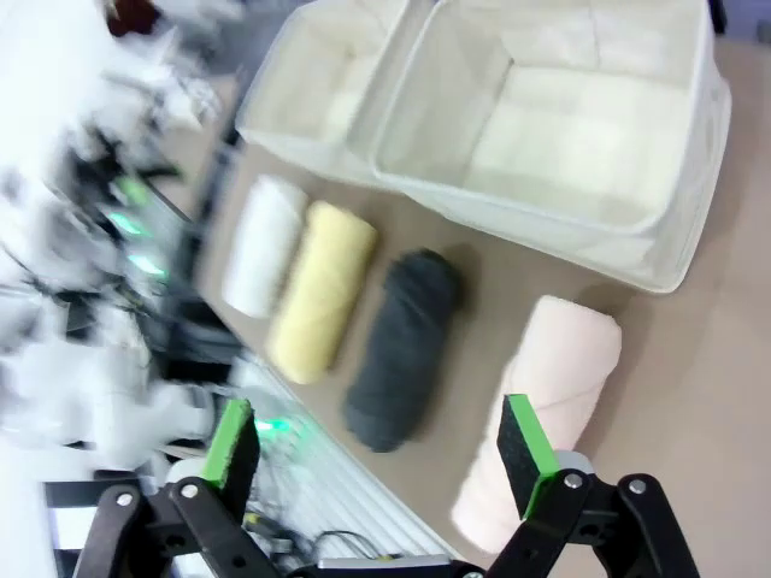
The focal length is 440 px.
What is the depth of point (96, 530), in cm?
7.1
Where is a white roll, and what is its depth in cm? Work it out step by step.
Location: (269, 229)
Edge pixels: (241, 311), (286, 181)
Apparent size = √((286 − 241)² + (311 − 181)²) = 138 px
Real size ≈ 21.8 cm
Distance from the camera = focal length × real size / apparent size = 440 × 21.8 / 138 = 69.5 cm
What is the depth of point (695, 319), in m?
0.291
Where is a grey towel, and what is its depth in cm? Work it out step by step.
Location: (389, 394)
Edge pixels: (371, 448), (436, 253)
Apparent size = √((436 − 371)² + (448 − 253)²) = 206 px
Real size ≈ 21.2 cm
Distance from the camera = focal length × real size / apparent size = 440 × 21.2 / 206 = 45.3 cm
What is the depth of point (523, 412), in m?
0.124
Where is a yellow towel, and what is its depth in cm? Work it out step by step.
Location: (339, 241)
Edge pixels: (291, 379), (346, 212)
Apparent size = √((346 − 291)² + (379 − 212)²) = 176 px
Real size ≈ 22.7 cm
Distance from the camera = focal length × real size / apparent size = 440 × 22.7 / 176 = 56.8 cm
